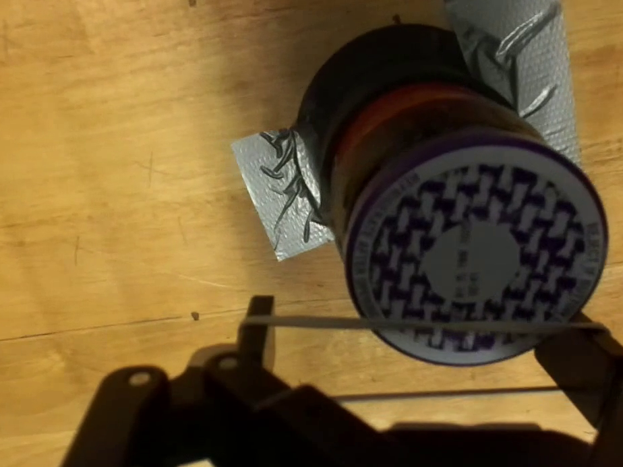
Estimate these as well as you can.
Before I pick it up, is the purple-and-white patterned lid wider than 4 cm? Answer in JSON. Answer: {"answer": true}
